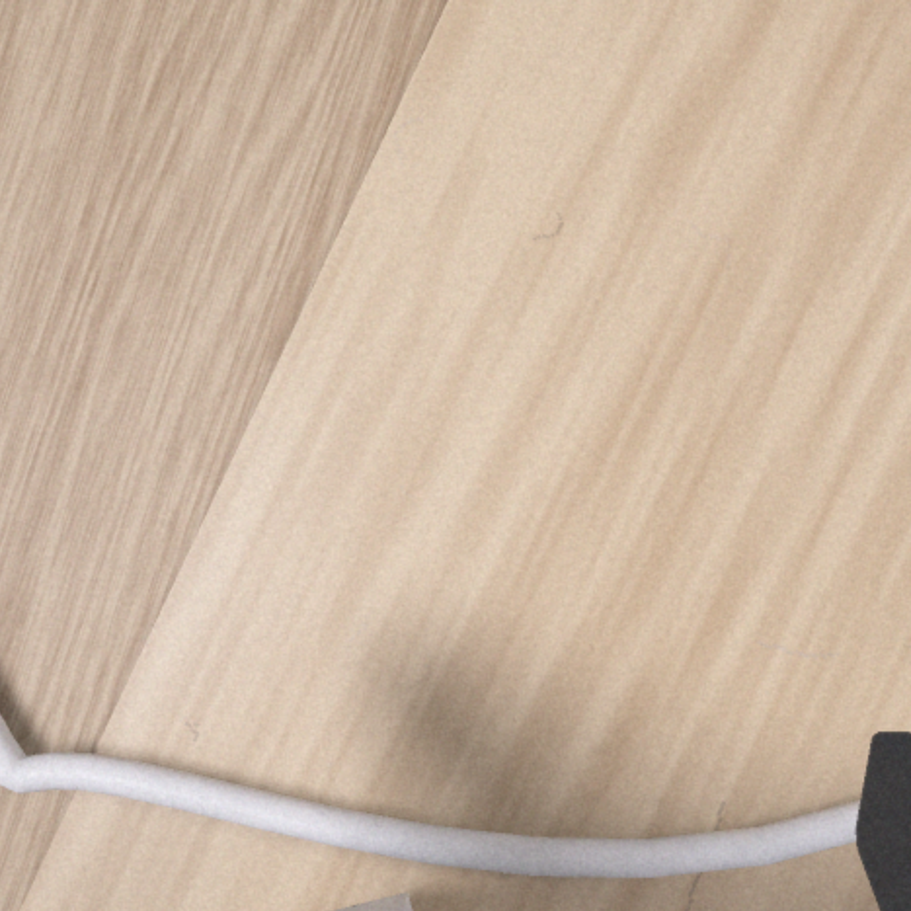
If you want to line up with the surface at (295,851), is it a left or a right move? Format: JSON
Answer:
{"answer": "left"}
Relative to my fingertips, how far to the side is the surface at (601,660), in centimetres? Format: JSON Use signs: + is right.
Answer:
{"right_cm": 3.1}
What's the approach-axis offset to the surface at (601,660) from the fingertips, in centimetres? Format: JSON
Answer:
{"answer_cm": 7.0}
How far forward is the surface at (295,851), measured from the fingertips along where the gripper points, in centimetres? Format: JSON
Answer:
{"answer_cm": 5.5}
